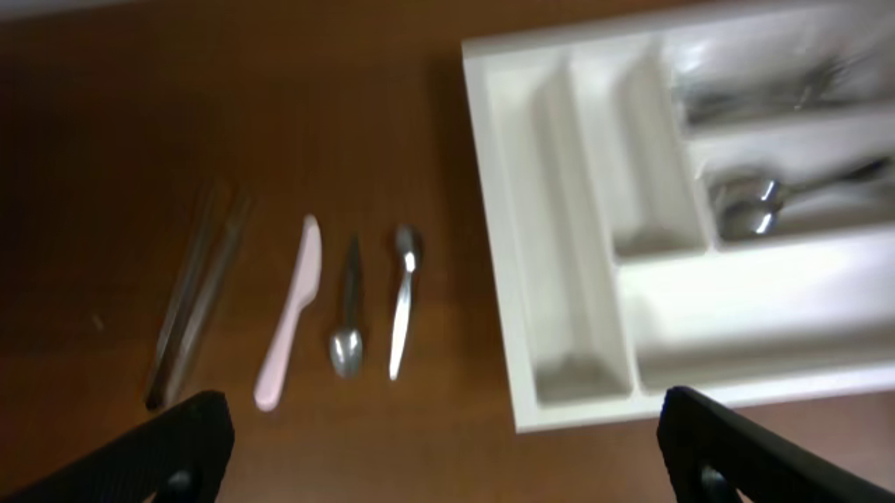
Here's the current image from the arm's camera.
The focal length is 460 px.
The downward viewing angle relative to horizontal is 75 deg.
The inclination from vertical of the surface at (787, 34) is 6 deg.
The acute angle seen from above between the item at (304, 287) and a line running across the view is 78 deg.
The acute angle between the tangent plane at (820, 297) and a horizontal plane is 2 deg.
